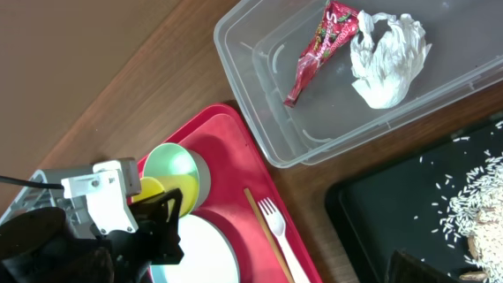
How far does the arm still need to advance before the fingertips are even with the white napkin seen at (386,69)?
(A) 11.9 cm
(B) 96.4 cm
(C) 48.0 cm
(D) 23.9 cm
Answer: D
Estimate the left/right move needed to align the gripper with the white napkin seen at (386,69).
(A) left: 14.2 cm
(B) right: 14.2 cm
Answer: B
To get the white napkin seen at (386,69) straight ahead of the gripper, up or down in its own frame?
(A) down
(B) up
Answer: B
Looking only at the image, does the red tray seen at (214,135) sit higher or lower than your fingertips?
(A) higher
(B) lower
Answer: A
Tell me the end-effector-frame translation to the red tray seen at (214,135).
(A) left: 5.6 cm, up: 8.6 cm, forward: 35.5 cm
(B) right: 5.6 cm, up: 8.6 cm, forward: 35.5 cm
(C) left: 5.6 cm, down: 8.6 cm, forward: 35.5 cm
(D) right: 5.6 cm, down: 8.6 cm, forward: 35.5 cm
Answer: C
